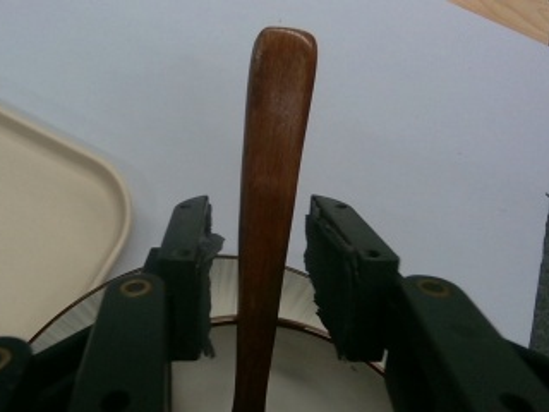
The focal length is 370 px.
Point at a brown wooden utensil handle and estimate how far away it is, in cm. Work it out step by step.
Location: (285, 47)
Opposite edges: (240, 217), (291, 223)
Apparent span = sqrt((291 - 240)**2 + (223 - 217)**2) = 51 px
Physical span ~ 1.1 cm
Distance from the camera = focal length * physical span / apparent span = 370 * 1.1 / 51 = 8.0 cm
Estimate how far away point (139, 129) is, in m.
0.205
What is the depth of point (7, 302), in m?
0.163
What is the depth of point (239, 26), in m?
0.239
